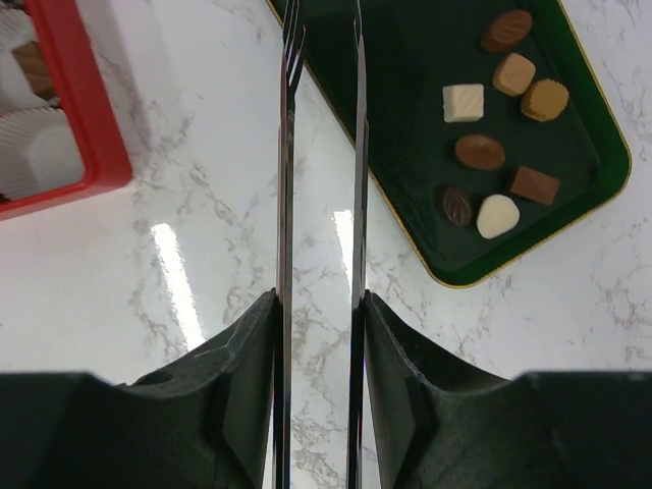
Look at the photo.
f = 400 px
> As a diptych made by cutting this image in two, which panel omits the part of the red box seen at (64, 41), left or right?
Right
> If every pixel's y were replaced by height minus y, which side would the red box seen at (64, 41) land on, right or left?
Left
